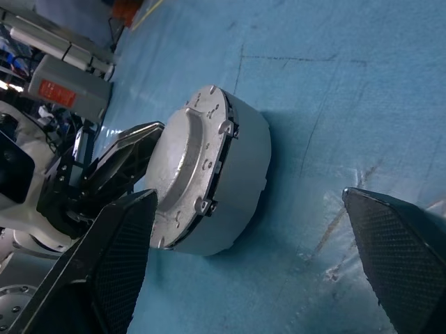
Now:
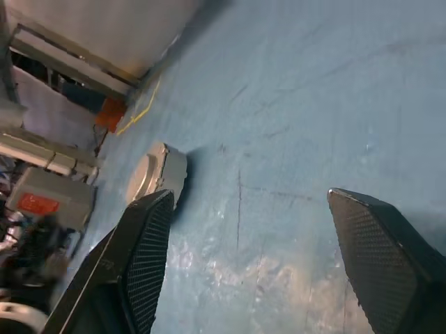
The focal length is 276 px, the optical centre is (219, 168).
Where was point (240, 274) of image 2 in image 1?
hidden
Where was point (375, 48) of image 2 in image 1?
out of view
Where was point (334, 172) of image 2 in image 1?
[329, 30]
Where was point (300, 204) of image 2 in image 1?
[291, 64]
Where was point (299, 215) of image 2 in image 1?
[288, 74]
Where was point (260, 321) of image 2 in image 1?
hidden
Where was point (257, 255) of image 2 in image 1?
hidden
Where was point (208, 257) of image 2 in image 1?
hidden
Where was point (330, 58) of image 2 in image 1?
out of view
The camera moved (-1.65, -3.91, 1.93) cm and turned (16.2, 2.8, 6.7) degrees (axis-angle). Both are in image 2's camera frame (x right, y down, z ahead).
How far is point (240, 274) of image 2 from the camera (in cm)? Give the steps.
Same point in image 1: hidden, so can't triangulate
Estimated depth ≈ 17.8 cm
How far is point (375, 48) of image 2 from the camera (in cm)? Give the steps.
Same point in image 1: out of view, so can't triangulate
Estimated depth ≈ 15.4 cm
